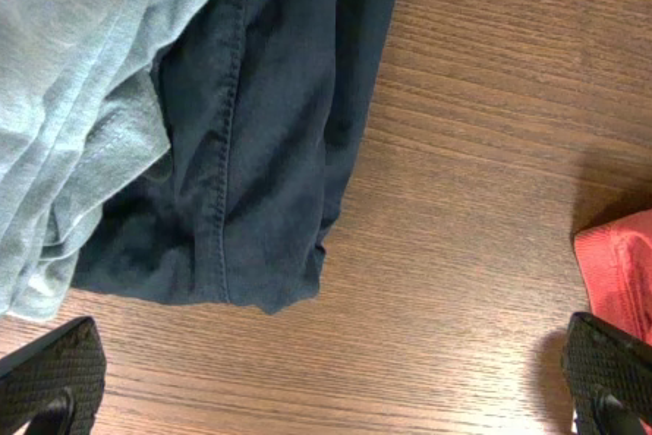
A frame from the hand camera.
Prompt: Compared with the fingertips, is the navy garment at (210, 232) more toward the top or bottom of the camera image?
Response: top

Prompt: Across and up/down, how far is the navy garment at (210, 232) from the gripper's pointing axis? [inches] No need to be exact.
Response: left 2, down 1

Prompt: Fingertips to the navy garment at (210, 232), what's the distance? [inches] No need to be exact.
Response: 4

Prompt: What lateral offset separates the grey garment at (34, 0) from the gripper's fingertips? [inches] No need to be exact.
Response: left 3

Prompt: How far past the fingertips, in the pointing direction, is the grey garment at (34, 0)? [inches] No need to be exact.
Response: 2

